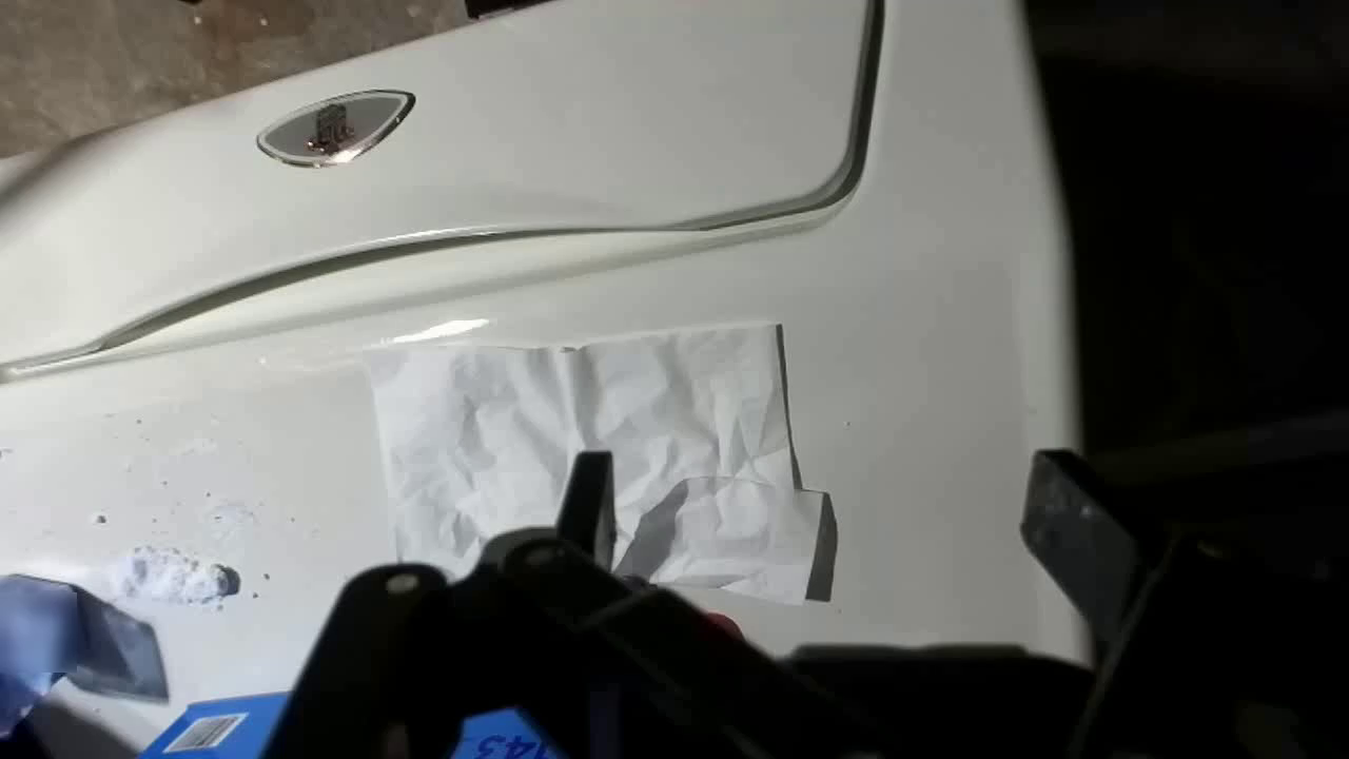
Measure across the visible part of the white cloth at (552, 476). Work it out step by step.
Actual size ≈ 21.8 cm
Edges: (387, 486), (792, 463)
Size in pixels = √((792 − 387)² + (486 − 463)²) = 406 px
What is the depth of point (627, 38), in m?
0.358
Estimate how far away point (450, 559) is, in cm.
42.7
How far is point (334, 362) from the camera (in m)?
0.398
